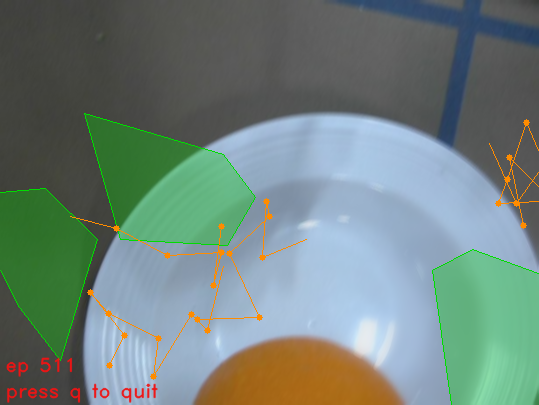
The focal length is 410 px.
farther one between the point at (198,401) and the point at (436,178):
The point at (436,178)
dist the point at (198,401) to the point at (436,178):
0.143m
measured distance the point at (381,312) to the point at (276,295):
0.059m
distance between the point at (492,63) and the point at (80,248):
0.245m
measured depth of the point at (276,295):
0.215m
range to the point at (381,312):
0.223m
